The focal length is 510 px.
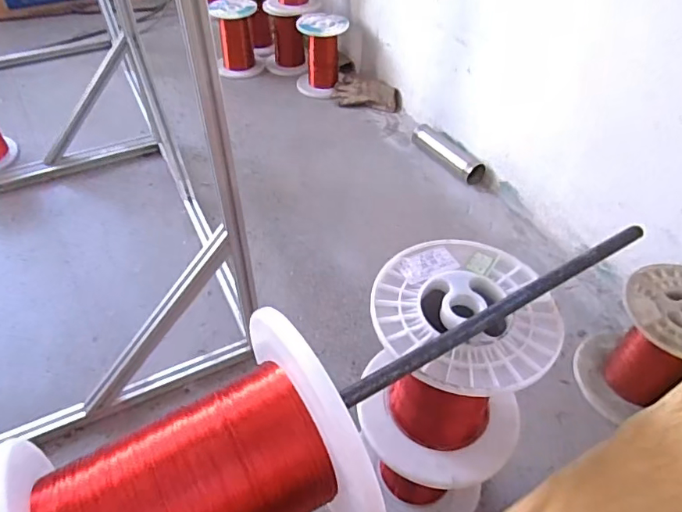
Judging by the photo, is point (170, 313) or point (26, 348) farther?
point (26, 348)

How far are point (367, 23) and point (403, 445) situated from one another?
1403 mm

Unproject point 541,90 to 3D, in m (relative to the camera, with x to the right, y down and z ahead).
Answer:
(0.447, -0.370, 1.148)

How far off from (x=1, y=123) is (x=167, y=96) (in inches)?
26.73

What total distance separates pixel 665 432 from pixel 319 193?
104.4 cm

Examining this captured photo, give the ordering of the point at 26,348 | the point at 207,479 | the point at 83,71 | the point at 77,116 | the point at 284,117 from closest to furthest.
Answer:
the point at 207,479 < the point at 26,348 < the point at 77,116 < the point at 284,117 < the point at 83,71

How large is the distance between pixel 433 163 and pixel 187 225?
0.699m

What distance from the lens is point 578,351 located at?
3.395ft

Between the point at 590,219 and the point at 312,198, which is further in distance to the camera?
the point at 312,198

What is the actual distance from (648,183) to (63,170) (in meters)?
1.436

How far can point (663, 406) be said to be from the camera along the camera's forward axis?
1.645ft

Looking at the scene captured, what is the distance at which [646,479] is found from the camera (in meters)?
0.504

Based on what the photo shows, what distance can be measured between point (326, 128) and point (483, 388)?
4.214 feet

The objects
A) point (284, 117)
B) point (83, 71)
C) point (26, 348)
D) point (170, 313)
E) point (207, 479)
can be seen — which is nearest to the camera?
point (207, 479)

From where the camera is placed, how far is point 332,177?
146.0 centimetres

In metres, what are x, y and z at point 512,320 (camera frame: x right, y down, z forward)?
(0.183, 0.069, 0.554)

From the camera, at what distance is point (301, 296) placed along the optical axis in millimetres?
1147

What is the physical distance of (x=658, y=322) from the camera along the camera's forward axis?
83.1 cm

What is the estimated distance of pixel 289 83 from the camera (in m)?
1.784

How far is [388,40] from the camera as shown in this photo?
1.603m

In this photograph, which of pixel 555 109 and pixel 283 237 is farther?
pixel 283 237

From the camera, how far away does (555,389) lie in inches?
39.31

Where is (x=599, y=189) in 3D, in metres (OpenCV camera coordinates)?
(0.545, -0.141, 1.097)
